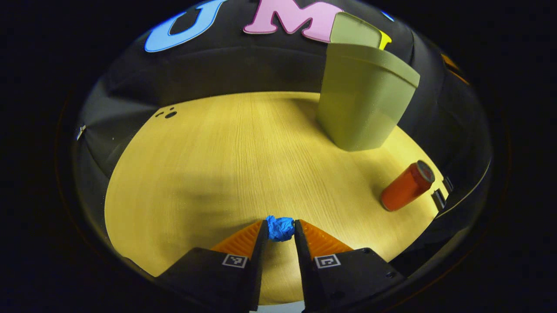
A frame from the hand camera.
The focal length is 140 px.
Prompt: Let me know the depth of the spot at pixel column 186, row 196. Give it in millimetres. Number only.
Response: 189

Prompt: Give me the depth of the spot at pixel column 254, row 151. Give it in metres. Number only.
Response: 0.275

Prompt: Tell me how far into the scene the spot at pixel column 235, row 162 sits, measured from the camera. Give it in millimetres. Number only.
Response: 252

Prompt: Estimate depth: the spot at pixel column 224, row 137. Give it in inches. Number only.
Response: 11.9

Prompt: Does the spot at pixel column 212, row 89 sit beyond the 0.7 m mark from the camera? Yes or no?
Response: no

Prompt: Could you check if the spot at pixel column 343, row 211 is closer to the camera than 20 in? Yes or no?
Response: yes

